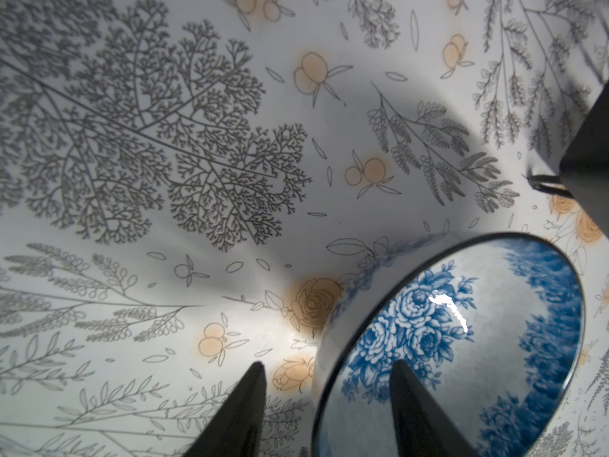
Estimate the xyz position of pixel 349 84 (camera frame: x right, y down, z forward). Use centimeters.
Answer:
(1.9, -5.6, 10.6)

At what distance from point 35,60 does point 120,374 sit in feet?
0.359

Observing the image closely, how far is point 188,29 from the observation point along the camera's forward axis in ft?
0.295

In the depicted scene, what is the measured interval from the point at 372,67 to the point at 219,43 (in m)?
0.060

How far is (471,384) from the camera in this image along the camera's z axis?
5.04 inches

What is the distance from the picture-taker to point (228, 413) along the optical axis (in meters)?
0.073

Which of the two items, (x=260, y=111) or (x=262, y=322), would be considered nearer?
(x=260, y=111)

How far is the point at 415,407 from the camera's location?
66 mm

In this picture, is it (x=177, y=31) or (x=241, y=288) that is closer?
(x=177, y=31)

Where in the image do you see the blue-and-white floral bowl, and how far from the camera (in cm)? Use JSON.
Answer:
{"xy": [489, 317], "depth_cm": 12.4}

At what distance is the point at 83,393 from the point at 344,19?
176 millimetres

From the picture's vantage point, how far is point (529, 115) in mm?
130

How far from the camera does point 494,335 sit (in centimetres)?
12.4

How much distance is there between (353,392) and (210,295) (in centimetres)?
8.1

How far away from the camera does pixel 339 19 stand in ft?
0.324

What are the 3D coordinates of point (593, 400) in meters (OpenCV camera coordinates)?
(0.285, 0.158, 0.229)

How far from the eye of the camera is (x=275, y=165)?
0.107 m
